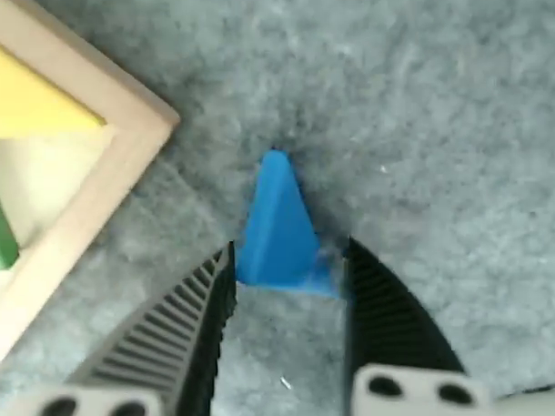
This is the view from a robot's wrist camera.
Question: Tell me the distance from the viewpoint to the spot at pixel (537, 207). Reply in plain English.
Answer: The distance between the lens and the spot at pixel (537, 207) is 4.8 inches.

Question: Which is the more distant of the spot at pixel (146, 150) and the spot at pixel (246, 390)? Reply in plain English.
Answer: When the spot at pixel (146, 150) and the spot at pixel (246, 390) are compared by camera distance, the farther is the spot at pixel (246, 390).

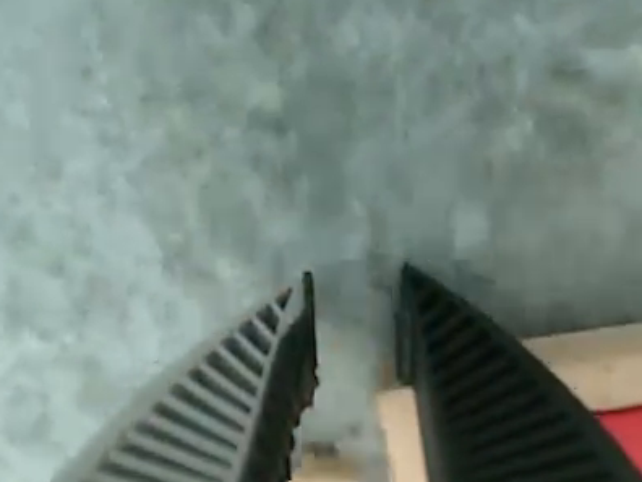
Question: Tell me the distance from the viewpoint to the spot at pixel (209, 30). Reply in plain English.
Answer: The distance between the lens and the spot at pixel (209, 30) is 4.4 inches.

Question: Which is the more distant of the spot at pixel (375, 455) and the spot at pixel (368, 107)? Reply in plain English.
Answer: When the spot at pixel (375, 455) and the spot at pixel (368, 107) are compared by camera distance, the farther is the spot at pixel (375, 455).

